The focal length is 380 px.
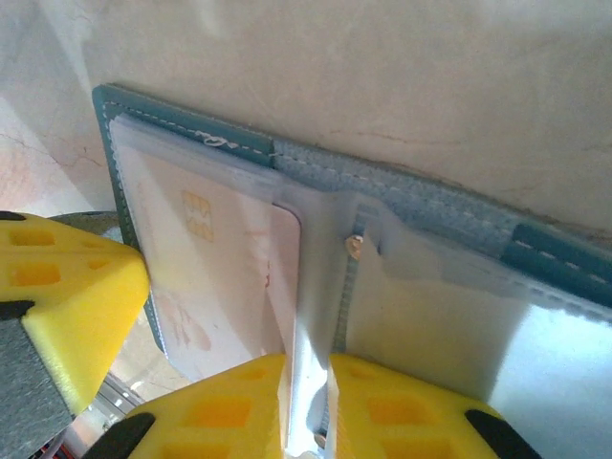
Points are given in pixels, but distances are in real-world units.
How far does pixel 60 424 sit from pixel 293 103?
94mm

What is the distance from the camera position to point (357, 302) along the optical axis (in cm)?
7.3

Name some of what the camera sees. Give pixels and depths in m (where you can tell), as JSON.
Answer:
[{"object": "card holder", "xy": [182, 123], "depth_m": 0.081}, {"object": "clear sleeve", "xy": [311, 287]}]

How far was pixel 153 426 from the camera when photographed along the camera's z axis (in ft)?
0.20

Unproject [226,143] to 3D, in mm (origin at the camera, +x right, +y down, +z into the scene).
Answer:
(-15, -17, 75)

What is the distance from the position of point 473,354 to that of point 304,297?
0.107 ft

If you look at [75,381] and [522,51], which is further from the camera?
[75,381]

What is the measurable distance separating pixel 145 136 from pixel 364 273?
57 millimetres

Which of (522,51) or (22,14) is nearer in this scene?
(522,51)

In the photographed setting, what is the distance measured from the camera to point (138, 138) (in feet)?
0.28

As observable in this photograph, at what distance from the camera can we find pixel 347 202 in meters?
0.07

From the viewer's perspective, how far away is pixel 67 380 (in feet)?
0.29

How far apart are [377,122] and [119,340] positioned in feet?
0.30

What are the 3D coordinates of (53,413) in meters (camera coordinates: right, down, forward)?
(-0.059, 0.044, 0.089)

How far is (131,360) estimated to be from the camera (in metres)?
0.19

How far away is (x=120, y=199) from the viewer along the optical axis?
10.7 centimetres

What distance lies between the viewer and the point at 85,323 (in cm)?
9.0

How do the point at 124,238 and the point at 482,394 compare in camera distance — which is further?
the point at 124,238
